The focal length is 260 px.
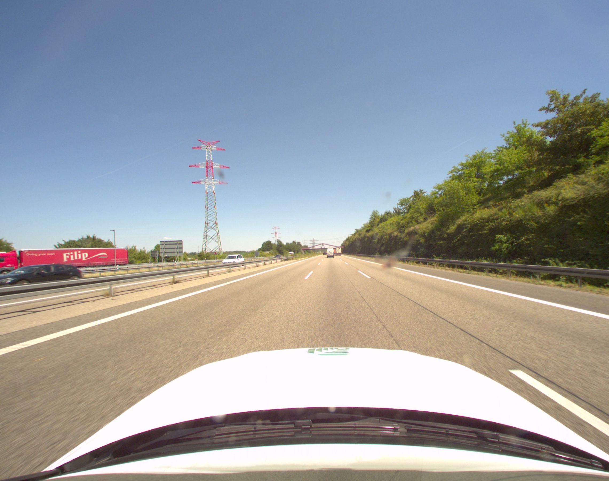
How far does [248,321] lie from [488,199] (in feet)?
98.9

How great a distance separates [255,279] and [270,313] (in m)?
8.86

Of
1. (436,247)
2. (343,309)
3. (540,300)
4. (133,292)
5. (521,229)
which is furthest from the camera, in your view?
(436,247)

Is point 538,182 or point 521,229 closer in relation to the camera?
point 521,229

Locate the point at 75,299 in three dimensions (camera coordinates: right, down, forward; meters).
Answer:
(-8.26, 2.14, 10.10)

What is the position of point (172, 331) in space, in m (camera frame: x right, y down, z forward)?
(-2.54, 1.77, 5.24)

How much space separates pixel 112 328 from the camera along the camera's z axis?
5.69 meters

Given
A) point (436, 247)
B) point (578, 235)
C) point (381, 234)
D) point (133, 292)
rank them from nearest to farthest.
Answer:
1. point (133, 292)
2. point (578, 235)
3. point (436, 247)
4. point (381, 234)

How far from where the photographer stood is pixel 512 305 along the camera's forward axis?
6.51 metres

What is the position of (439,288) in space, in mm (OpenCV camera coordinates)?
(5465, 1913, 9951)

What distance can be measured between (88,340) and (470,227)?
25257 millimetres

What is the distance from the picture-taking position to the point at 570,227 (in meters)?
12.5

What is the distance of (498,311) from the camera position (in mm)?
5895

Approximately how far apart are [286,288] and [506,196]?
2194 cm

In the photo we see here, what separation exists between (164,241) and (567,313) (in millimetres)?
54224

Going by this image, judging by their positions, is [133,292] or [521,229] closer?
[133,292]

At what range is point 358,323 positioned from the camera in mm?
5295

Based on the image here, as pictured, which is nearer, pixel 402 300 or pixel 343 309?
pixel 343 309

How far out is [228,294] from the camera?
32.7 ft

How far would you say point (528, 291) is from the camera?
28.4 ft

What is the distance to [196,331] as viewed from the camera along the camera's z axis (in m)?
5.31

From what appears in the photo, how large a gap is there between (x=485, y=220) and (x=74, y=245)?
71723 mm

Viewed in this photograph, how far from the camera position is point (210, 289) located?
37.8ft
